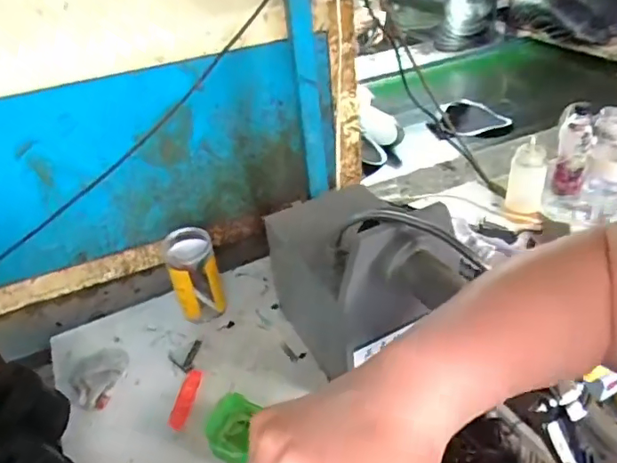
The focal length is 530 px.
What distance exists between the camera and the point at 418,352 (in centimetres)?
29.7

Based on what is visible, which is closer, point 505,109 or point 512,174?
point 512,174

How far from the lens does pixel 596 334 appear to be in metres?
0.32

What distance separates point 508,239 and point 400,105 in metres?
1.09

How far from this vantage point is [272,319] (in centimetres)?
99.8

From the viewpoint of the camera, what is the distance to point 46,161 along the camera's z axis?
1.02m

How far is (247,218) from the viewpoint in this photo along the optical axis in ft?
4.17

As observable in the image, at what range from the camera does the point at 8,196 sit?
104.2 centimetres

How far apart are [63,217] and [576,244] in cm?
102.5

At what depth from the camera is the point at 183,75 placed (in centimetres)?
104.1

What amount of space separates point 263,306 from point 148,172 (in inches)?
15.09

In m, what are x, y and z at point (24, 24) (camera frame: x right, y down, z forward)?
(-0.520, -0.379, 0.965)

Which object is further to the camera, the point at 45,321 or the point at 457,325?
the point at 45,321

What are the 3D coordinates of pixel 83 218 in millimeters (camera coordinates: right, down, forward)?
(-482, -28, 1127)

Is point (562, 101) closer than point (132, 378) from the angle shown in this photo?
No

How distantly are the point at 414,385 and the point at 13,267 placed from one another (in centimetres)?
108.6

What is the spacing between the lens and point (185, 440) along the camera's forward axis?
783 mm

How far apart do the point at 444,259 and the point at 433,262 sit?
0.048 feet

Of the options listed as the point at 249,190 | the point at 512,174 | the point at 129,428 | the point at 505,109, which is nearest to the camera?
the point at 129,428

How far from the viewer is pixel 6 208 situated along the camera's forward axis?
1056 millimetres

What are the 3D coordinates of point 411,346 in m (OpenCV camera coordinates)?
(0.058, 0.065, 0.298)

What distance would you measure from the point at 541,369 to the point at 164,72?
0.92m

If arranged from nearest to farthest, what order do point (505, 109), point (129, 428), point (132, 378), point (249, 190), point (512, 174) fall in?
point (129, 428), point (132, 378), point (512, 174), point (249, 190), point (505, 109)
